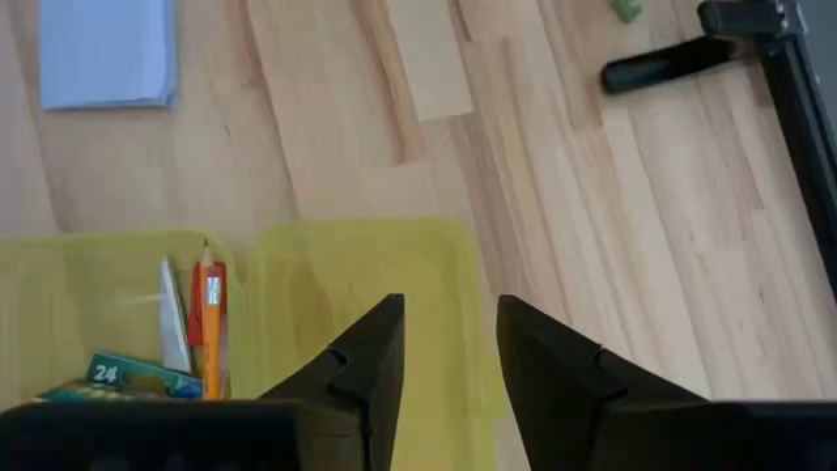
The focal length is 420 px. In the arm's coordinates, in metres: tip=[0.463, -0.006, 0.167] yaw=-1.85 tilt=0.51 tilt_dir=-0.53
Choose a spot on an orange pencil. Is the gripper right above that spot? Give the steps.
Orange pencil: pixel (209, 326)
Spot straight below the gripper: (393, 298)
Offset right in the image ≈ -0.114 m
Offset up in the image ≈ -0.017 m
Image right, in the arm's axes = (cos(yaw), sin(yaw)) = (cos(-1.85), sin(-1.85)) = (-0.276, -0.961)
Image up, in the arm's axes = (-sin(yaw), cos(yaw)) = (0.961, -0.276)
Move = offset right · image right + offset up · image up = -0.114 · (-0.276, -0.961) + (-0.017) · (0.961, -0.276) = (0.015, 0.114) m
Goal = tip + move = (0.463, -0.006) + (0.015, 0.114) = (0.478, 0.108) m
Distance to move = √(0.015² + 0.114²) = 0.115 m
Lined up (within 0.02 m)? 0.115 ≥ 0.02, so no
